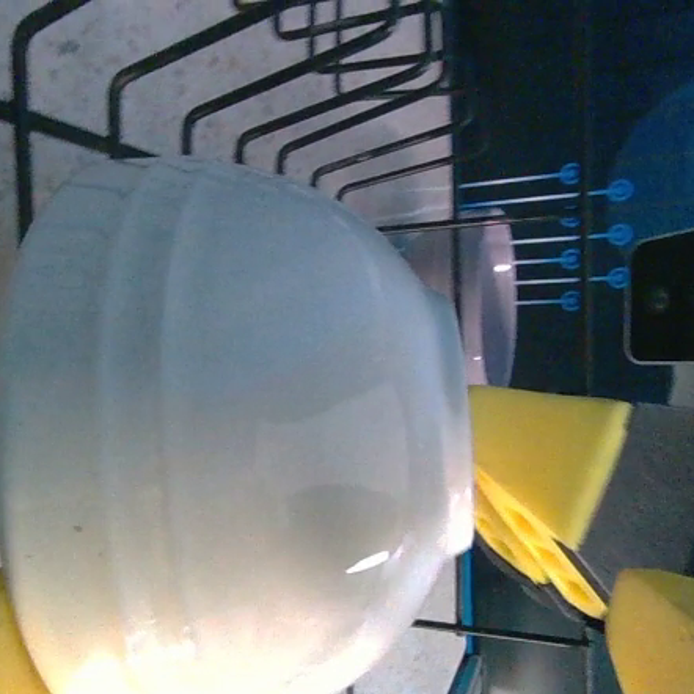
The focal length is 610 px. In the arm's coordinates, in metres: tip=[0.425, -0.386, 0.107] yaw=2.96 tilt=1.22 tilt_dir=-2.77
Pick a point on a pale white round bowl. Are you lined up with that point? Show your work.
Pale white round bowl: at (233, 463)
Spot straight below the gripper: (337, 600)
Gap right in the image ~ -0.020 m
Gap up in the image ~ 0.023 m
Image right, in the arm's axes = (cos(yaw), sin(yaw)) = (cos(2.96), sin(2.96)) = (-0.984, 0.181)
Image up, in the arm's axes = (-sin(yaw), cos(yaw)) = (-0.181, -0.984)
Move = gap right * image right + gap up * image up = -0.020 * (-0.984, 0.181) + 0.023 * (-0.181, -0.984) = (0.016, -0.026) m
Target = tip + move = (0.425, -0.386) + (0.016, -0.026) = (0.441, -0.412) m
Distance to move = sqrt(0.016**2 + (-0.026)**2) = 0.031 m
Lined up (within 0.02 m)? 0.031 >= 0.02, so no
